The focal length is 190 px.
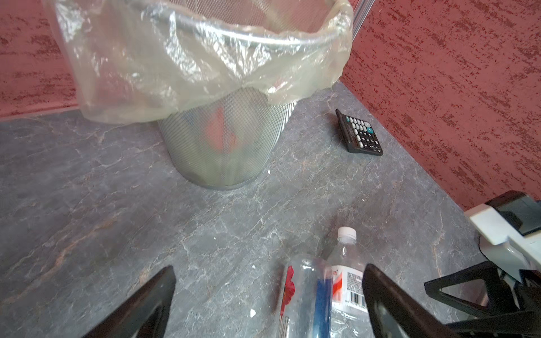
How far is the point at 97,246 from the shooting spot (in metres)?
0.283

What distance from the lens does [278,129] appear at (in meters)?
0.279

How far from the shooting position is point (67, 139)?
35.1 cm

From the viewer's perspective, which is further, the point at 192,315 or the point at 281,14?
the point at 281,14

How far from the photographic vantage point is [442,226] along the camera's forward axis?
47.1 centimetres

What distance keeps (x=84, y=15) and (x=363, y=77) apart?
0.769 meters

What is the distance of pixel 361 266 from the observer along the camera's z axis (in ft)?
1.184

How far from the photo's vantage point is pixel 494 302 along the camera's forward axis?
0.708ft

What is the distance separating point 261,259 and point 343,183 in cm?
26.1

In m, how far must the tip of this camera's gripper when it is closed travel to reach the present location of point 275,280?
0.258

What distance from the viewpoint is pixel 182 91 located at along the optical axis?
0.479 feet

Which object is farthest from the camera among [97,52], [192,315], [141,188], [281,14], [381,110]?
[381,110]

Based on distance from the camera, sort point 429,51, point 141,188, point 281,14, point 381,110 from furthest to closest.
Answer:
1. point 381,110
2. point 429,51
3. point 141,188
4. point 281,14

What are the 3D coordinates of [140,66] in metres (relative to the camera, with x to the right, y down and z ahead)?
(-0.093, -0.069, 0.138)

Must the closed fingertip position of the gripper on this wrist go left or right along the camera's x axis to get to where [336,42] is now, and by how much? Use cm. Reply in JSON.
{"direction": "right", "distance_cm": 6.5}

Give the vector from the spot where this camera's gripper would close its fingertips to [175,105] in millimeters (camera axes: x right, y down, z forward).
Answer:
(-74, -98, 58)

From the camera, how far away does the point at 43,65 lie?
1.097ft

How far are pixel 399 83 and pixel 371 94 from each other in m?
0.095

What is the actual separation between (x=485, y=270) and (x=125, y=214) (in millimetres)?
504

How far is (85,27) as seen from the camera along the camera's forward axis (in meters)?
0.129

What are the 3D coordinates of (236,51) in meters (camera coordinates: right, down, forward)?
(-0.022, -0.076, 0.133)

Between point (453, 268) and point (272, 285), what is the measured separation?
1.358 ft

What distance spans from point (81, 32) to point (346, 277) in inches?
14.98

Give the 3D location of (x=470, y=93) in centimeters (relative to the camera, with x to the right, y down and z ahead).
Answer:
(51.4, -17.7, 48.3)

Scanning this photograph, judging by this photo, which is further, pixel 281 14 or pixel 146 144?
pixel 146 144

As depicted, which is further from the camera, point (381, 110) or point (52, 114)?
point (381, 110)

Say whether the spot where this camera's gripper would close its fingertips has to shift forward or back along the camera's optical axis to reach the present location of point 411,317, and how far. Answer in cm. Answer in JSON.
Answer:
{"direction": "back", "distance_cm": 3.0}
